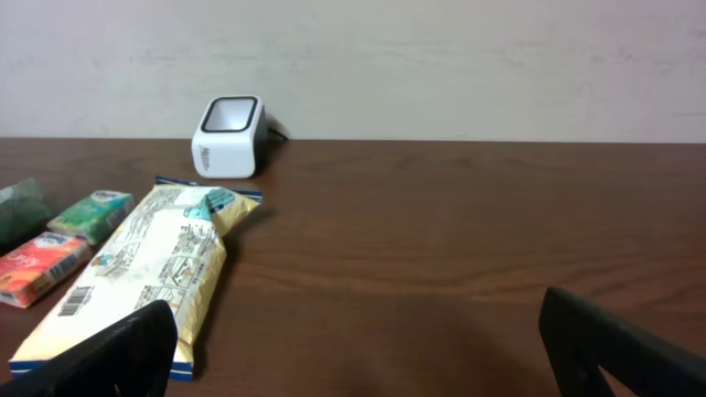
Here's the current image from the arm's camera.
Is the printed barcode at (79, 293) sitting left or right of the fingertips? Hmm, left.
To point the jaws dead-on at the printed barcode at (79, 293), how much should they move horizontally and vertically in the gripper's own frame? It's 216mm to the left and 116mm down.
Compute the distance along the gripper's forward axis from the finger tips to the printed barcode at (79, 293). Approximately 151mm.
